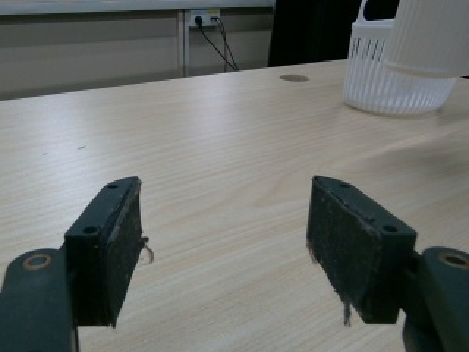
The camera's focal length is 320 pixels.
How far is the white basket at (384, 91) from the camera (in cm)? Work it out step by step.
True size: about 12.0 cm
Edges: (351, 48), (434, 108)
Size in the image = sqrt((434 - 351)^2 + (108 - 48)^2) = 102 px
Depth = focal length * true size / size in the image = 320 * 12.0 / 102 = 37.6 cm
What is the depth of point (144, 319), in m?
0.148
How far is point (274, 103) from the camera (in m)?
0.422
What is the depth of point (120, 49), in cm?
151.6
